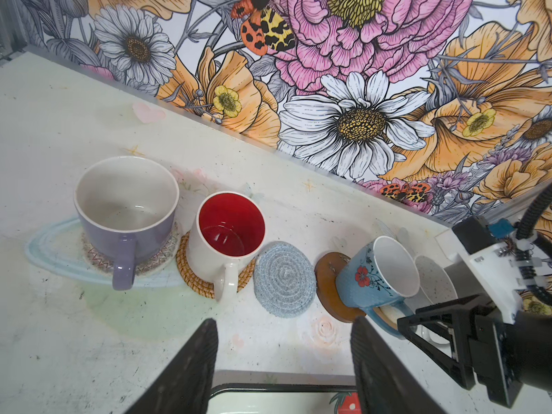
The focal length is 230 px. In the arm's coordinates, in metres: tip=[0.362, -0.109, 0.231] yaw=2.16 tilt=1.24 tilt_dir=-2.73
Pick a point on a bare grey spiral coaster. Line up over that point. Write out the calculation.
Bare grey spiral coaster: at (284, 283)
Where the gripper would land: (188, 388)
Offset right in the image ≈ 0.106 m
Offset up in the image ≈ 0.121 m
Image right, in the arm's axes = (cos(yaw), sin(yaw)) = (cos(2.16), sin(2.16)) = (-0.556, 0.831)
Image up, in the arm's axes = (-sin(yaw), cos(yaw)) = (-0.831, -0.556)
Move = offset right · image right + offset up · image up = 0.106 · (-0.556, 0.831) + 0.121 · (-0.831, -0.556) = (-0.159, 0.021) m
Goal = tip + move = (0.362, -0.109) + (-0.159, 0.021) = (0.203, -0.088) m
Distance to move = √((-0.159)² + 0.021²) = 0.160 m
Lined up to begin with (within 0.02 m)? 0.160 ≥ 0.02, so no
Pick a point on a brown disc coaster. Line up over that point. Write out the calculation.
Brown disc coaster: at (329, 283)
Where the gripper would land: (188, 388)
Offset right in the image ≈ 0.185 m
Offset up in the image ≈ 0.133 m
Image right, in the arm's axes = (cos(yaw), sin(yaw)) = (cos(2.16), sin(2.16)) = (-0.556, 0.831)
Image up, in the arm's axes = (-sin(yaw), cos(yaw)) = (-0.831, -0.556)
Move = offset right · image right + offset up · image up = 0.185 · (-0.556, 0.831) + 0.133 · (-0.831, -0.556) = (-0.213, 0.080) m
Goal = tip + move = (0.362, -0.109) + (-0.213, 0.080) = (0.149, -0.029) m
Distance to move = √((-0.213)² + 0.080²) = 0.228 m
Lined up to begin with (within 0.02 m)? 0.228 ≥ 0.02, so no
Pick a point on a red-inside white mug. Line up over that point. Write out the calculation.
Red-inside white mug: at (229, 229)
Where the gripper would land: (188, 388)
Offset right in the image ≈ 0.010 m
Offset up in the image ≈ 0.173 m
Image right, in the arm's axes = (cos(yaw), sin(yaw)) = (cos(2.16), sin(2.16)) = (-0.556, 0.831)
Image up, in the arm's axes = (-sin(yaw), cos(yaw)) = (-0.831, -0.556)
Move = offset right · image right + offset up · image up = 0.010 · (-0.556, 0.831) + 0.173 · (-0.831, -0.556) = (-0.149, -0.088) m
Goal = tip + move = (0.362, -0.109) + (-0.149, -0.088) = (0.213, -0.197) m
Distance to move = √((-0.149)² + (-0.088)²) = 0.173 m
Lined up to begin with (within 0.02 m)? 0.173 ≥ 0.02, so no
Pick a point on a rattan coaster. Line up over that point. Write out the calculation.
Rattan coaster: at (193, 283)
Where the gripper would land: (188, 388)
Offset right in the image ≈ -0.022 m (measured parallel to the ground, though from here the point appears right of the landing spot)
Offset up in the image ≈ 0.097 m
Image right, in the arm's axes = (cos(yaw), sin(yaw)) = (cos(2.16), sin(2.16)) = (-0.556, 0.831)
Image up, in the arm's axes = (-sin(yaw), cos(yaw)) = (-0.831, -0.556)
Move = offset right · image right + offset up · image up = -0.022 · (-0.556, 0.831) + 0.097 · (-0.831, -0.556) = (-0.068, -0.072) m
Goal = tip + move = (0.362, -0.109) + (-0.068, -0.072) = (0.294, -0.181) m
Distance to move = √((-0.068)² + (-0.072)²) = 0.099 m
Lined up to begin with (within 0.02 m)? 0.099 ≥ 0.02, so no
